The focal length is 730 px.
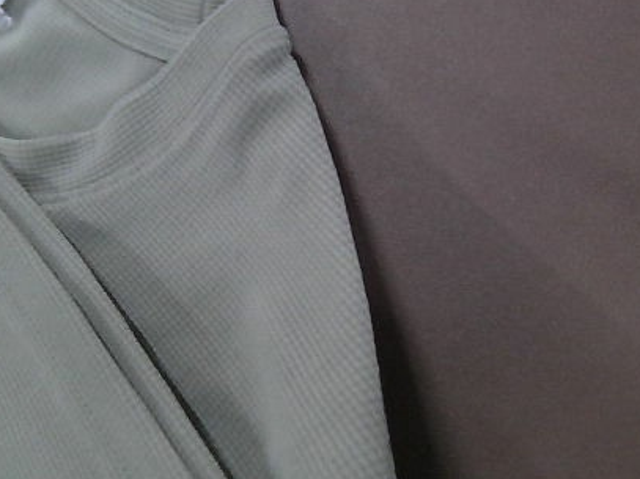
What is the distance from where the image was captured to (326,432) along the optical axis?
6.47 inches

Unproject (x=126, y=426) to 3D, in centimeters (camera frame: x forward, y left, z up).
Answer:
(20.3, 5.5, -5.4)

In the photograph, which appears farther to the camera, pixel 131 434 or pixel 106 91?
pixel 106 91

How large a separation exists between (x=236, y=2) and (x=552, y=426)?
5.83 inches

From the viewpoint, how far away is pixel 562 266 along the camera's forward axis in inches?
7.34

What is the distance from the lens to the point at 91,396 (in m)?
0.21

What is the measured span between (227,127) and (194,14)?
3.9cm

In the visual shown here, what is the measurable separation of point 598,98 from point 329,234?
7.6 cm

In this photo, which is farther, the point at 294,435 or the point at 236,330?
the point at 236,330

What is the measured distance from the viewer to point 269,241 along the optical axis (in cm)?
20.5

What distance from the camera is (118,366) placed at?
211mm

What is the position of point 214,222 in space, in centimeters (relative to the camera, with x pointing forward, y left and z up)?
(21.2, 3.1, 0.5)

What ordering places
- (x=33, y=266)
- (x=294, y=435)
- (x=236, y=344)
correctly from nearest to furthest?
(x=294, y=435) → (x=236, y=344) → (x=33, y=266)

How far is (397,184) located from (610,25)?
66 millimetres

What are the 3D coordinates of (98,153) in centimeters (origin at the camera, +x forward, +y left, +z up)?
(22.7, 6.9, 2.7)

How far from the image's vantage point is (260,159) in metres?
0.21

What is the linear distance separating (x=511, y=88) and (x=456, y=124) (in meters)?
0.02

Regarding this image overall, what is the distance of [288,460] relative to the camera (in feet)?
0.56

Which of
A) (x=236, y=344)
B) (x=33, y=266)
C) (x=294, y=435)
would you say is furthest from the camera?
(x=33, y=266)

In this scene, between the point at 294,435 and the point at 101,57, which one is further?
the point at 101,57

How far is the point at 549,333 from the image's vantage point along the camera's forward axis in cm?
18.5

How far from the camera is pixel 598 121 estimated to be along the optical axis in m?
0.19

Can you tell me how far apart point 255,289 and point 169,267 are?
0.097ft
